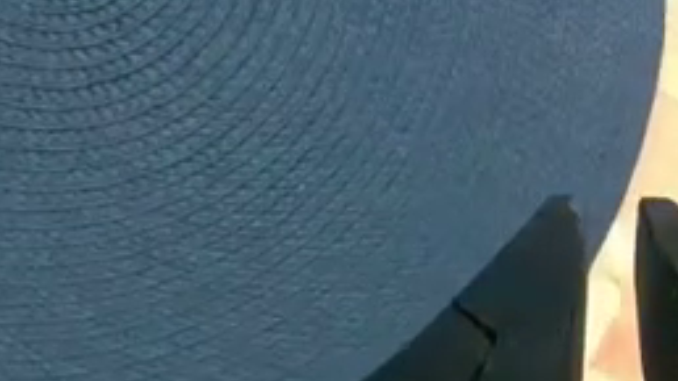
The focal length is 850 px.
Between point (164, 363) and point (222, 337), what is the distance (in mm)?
17

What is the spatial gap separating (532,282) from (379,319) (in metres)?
0.192

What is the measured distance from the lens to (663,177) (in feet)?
0.900

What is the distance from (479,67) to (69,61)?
4.66 inches

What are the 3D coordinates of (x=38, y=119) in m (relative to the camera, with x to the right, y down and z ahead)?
(-0.080, -0.021, 0.257)

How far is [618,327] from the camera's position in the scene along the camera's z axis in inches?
10.82

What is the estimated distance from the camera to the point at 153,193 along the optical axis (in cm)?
26.0

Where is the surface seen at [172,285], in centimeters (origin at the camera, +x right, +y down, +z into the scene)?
(-4.5, 2.6, 26.2)

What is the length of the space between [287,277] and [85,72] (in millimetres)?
81

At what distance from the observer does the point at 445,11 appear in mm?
265

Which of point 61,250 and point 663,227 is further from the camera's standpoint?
point 61,250

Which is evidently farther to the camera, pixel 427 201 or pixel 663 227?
pixel 427 201

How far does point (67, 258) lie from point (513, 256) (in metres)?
0.196

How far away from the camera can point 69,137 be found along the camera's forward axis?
0.845 ft

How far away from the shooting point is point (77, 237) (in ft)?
0.849

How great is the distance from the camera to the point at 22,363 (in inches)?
10.19

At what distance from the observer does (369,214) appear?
10.45 inches

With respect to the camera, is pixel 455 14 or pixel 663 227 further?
pixel 455 14

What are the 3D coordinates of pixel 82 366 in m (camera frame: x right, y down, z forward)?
(-0.068, 0.047, 0.260)

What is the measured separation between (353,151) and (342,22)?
0.129ft

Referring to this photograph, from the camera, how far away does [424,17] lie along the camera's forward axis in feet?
0.867
